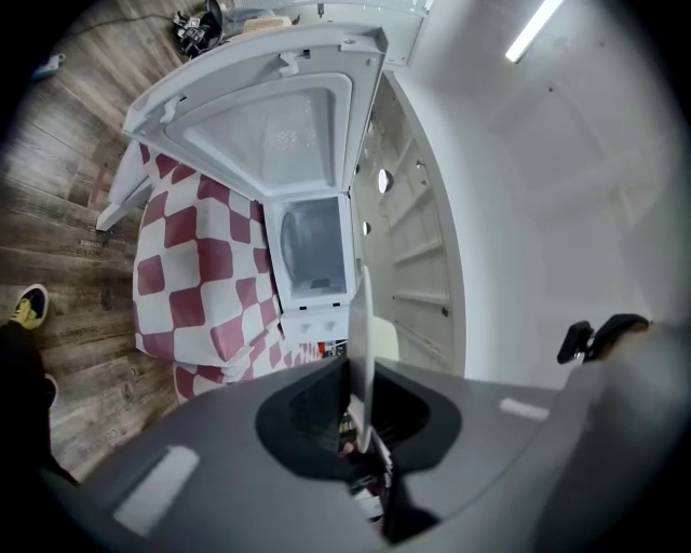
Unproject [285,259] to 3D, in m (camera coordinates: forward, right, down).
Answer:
(0.482, -0.191, -0.052)

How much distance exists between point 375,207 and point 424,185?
222.7 cm

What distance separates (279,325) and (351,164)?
47.5 centimetres

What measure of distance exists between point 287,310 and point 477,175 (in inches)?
94.96

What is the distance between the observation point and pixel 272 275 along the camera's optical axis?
490 millimetres

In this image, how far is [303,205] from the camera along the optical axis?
25.63 inches

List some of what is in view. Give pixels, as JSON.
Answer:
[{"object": "dish", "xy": [362, 323]}]

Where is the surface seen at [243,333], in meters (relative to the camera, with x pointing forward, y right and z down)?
(0.293, -0.215, 0.117)

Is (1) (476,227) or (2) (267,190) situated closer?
(2) (267,190)

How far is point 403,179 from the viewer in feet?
12.66

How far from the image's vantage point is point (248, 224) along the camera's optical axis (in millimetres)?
361

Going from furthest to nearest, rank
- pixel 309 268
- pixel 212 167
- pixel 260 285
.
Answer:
pixel 309 268, pixel 260 285, pixel 212 167

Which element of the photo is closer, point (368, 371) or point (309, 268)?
point (368, 371)

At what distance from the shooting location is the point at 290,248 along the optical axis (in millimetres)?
550

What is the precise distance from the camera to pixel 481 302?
1.44 m

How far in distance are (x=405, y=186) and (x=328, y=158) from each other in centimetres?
449.0

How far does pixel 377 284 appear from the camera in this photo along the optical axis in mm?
5640

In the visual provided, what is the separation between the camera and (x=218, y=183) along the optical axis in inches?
9.49
